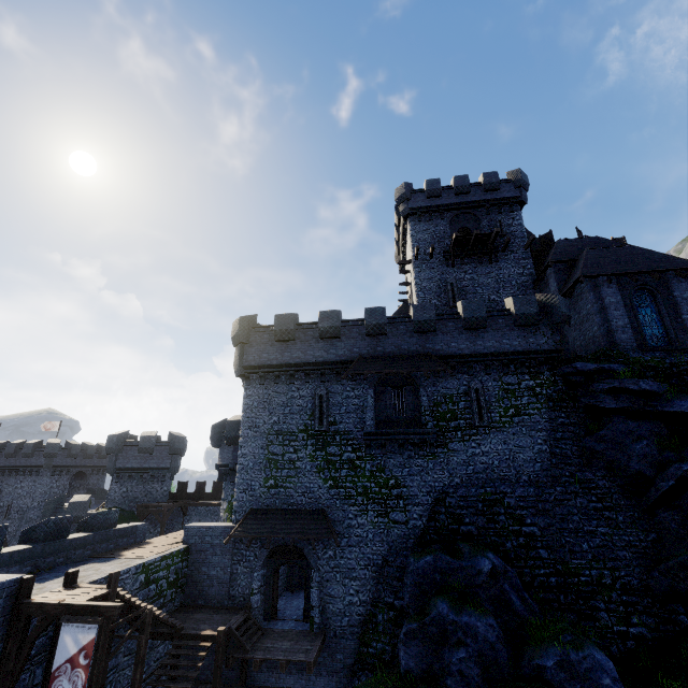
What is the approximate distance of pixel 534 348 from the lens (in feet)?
66.2

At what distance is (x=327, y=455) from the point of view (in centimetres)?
2025

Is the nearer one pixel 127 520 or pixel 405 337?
pixel 405 337

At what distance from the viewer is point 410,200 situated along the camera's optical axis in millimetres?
31844

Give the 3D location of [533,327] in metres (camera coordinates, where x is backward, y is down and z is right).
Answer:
(-20.67, -1.00, 11.40)

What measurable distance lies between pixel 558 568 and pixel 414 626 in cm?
756

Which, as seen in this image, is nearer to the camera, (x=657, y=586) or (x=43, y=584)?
(x=43, y=584)

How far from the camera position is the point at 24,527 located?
40281mm

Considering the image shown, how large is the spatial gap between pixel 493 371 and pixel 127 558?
71.2 feet

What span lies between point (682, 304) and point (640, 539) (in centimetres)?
1336

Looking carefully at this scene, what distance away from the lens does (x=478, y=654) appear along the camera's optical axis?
13.2 m

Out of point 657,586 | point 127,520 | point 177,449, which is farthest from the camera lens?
point 177,449

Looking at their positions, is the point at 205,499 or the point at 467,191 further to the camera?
the point at 205,499

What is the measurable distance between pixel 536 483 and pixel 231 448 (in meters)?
20.2

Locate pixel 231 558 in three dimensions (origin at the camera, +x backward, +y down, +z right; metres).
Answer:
(-19.06, 11.88, -6.23)

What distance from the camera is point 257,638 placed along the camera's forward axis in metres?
16.3

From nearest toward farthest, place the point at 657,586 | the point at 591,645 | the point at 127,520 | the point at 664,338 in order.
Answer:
1. the point at 591,645
2. the point at 657,586
3. the point at 664,338
4. the point at 127,520

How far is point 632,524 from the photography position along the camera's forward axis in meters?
16.5

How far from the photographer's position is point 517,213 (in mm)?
30328

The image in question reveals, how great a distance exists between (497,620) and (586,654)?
307cm

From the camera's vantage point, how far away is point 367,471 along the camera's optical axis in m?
19.6

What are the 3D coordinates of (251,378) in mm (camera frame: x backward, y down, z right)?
(-22562, 2292, -6099)

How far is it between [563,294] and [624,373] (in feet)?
22.4
